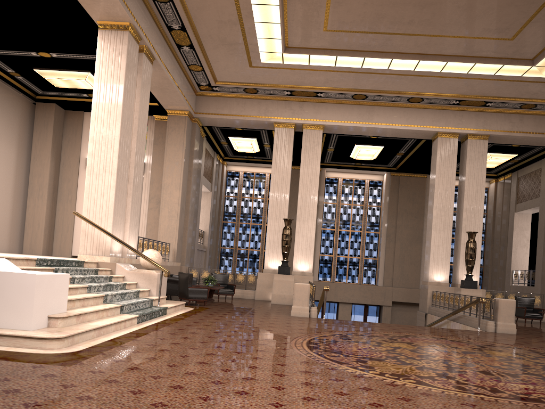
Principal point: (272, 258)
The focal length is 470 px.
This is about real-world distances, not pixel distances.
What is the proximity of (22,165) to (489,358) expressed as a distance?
15933 millimetres

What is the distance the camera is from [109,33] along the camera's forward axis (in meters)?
10.6

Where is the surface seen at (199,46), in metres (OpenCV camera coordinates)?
(-2.06, -6.01, 13.31)

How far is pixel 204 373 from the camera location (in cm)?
463

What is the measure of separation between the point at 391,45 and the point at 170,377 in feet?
38.4

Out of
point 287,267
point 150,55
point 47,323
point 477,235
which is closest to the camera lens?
point 47,323

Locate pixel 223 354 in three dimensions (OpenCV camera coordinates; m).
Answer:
(-0.60, 1.17, 5.68)

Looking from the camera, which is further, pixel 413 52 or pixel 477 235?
pixel 477 235

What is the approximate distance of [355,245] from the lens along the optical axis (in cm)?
2387

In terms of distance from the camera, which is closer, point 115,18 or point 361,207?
point 115,18

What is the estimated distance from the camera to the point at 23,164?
16.4 metres

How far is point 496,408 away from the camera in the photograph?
4.13 metres

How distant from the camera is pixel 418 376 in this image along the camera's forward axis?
5.30 metres

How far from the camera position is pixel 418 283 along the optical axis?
75.5 ft

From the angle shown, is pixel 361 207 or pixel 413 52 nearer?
pixel 413 52

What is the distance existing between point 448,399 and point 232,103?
14.5 meters

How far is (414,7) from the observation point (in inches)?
431

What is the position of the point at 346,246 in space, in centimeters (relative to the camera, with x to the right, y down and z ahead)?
(378, -61, 2390)

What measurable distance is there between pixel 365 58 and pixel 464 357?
965 cm

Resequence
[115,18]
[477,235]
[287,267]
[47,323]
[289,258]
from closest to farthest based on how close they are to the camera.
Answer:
1. [47,323]
2. [115,18]
3. [287,267]
4. [477,235]
5. [289,258]

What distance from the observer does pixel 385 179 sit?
23.5 meters

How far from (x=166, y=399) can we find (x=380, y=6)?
1071 cm

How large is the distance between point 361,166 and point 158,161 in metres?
10.5
